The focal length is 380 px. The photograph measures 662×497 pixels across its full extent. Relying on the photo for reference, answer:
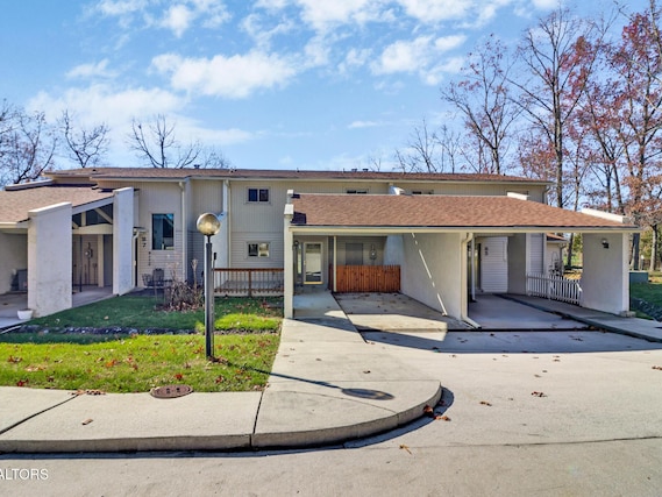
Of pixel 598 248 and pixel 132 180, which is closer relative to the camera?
pixel 598 248

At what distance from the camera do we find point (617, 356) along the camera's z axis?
25.5ft

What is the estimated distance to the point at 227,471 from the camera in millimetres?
3139

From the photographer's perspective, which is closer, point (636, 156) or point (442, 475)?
point (442, 475)

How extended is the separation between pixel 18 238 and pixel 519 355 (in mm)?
17334

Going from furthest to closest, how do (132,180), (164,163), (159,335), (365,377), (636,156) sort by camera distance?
(164,163), (636,156), (132,180), (159,335), (365,377)

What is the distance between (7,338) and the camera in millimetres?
7518

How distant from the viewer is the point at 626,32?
74.2 feet

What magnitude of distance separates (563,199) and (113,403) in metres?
34.8

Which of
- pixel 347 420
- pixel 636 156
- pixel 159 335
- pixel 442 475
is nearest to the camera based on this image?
pixel 442 475

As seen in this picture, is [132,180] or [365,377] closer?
[365,377]

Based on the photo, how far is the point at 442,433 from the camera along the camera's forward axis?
3.95 meters

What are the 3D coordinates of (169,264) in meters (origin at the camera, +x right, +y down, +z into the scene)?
(-7.15, 0.72, 16.70)

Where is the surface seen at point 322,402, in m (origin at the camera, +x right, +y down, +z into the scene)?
(-0.10, 1.75, 4.38)

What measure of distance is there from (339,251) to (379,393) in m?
13.9

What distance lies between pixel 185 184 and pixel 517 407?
15.9m

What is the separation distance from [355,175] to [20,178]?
26.6m

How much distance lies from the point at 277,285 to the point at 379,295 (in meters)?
4.36

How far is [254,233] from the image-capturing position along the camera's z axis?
60.1 feet

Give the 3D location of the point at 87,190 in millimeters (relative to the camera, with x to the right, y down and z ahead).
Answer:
(-9536, -2277, 14693)

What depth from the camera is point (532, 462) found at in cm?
341

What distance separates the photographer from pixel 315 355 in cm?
665

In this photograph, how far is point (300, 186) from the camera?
739 inches
